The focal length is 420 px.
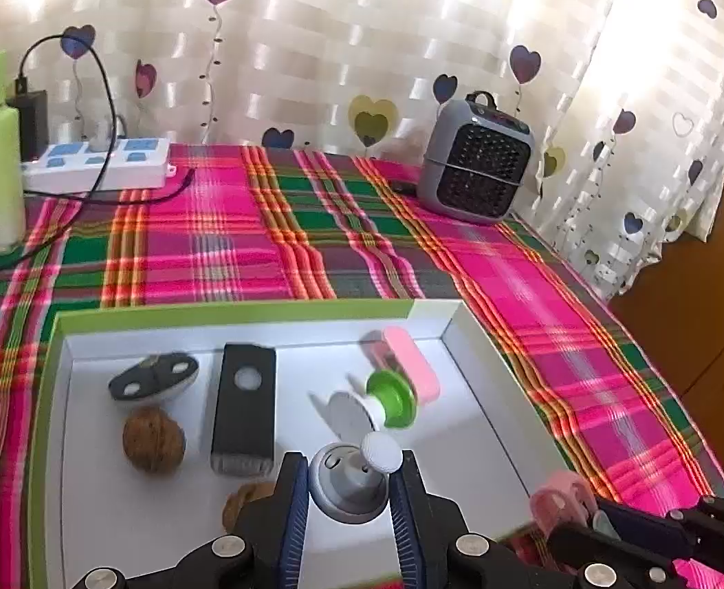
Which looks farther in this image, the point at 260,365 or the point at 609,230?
the point at 609,230

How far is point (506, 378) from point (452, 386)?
39mm

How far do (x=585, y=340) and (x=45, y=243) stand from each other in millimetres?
469

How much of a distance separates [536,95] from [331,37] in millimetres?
331

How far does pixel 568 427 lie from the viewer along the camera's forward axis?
0.849ft

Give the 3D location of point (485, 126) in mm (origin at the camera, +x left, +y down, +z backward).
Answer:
(-126, -176, -403)

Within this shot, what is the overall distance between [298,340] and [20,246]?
23.8cm

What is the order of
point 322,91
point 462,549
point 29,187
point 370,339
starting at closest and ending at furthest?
point 462,549
point 370,339
point 29,187
point 322,91

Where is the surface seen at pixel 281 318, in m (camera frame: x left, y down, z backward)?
(0.044, 0.013, -0.228)

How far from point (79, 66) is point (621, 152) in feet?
3.212

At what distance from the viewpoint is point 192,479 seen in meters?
0.164

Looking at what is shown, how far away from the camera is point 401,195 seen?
19.06 inches

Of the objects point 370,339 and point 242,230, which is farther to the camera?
point 242,230

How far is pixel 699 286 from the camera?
2.608ft

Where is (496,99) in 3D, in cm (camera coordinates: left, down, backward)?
(-22.0, -32.8, -62.5)

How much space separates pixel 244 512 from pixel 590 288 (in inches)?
18.96

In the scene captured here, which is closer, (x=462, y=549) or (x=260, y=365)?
(x=462, y=549)

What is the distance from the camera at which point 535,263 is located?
455 mm

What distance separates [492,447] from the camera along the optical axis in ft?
0.747

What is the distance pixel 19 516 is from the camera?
0.391 feet

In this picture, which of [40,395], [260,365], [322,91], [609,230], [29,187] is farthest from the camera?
[609,230]

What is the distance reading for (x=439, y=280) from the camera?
1.156 feet

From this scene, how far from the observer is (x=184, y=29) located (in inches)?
15.28
